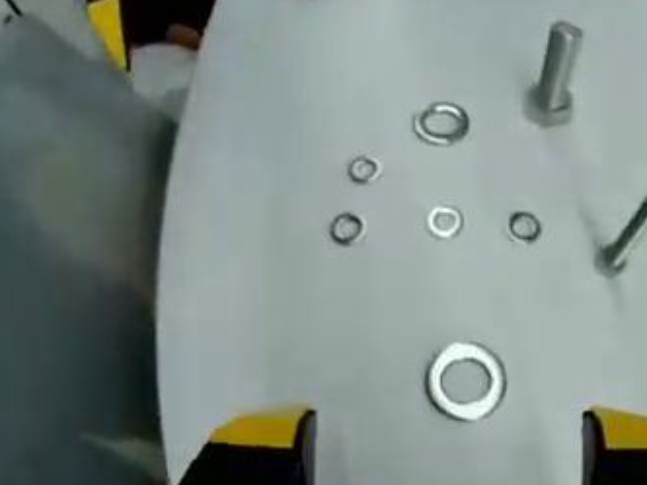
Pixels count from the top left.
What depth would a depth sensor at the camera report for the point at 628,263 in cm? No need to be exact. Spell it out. Seventeen centimetres.
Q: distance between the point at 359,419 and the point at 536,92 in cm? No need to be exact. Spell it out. Twenty-three centimetres.
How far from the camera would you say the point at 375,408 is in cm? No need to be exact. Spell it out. Seventeen centimetres.
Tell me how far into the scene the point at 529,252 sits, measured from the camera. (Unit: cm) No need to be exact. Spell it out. Nineteen centimetres.
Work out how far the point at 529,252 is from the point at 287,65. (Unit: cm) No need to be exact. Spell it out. Twenty-four centimetres.
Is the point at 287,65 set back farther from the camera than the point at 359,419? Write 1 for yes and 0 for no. 1
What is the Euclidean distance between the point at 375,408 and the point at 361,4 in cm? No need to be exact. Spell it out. Thirty-four centimetres.
